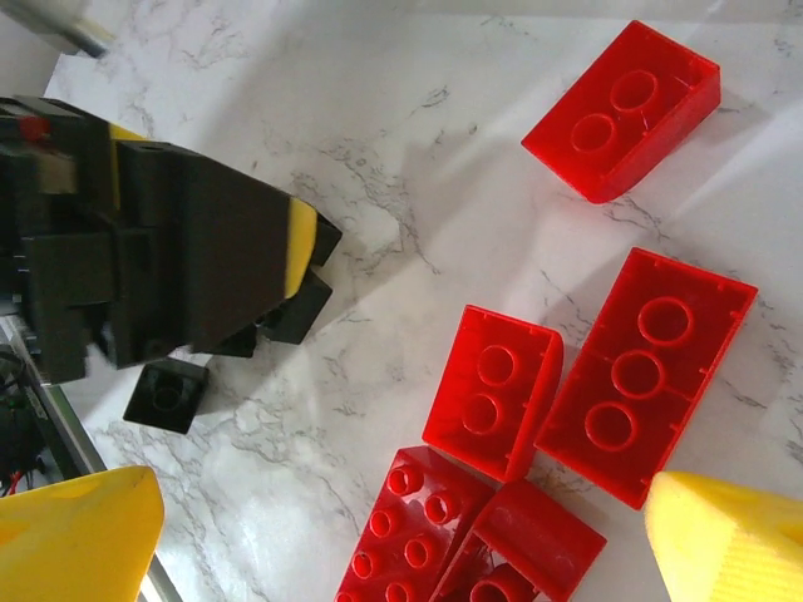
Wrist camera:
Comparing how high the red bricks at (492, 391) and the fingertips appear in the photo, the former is higher.
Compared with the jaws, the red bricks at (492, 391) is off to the right.
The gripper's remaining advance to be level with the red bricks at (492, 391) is 6.1 centimetres.
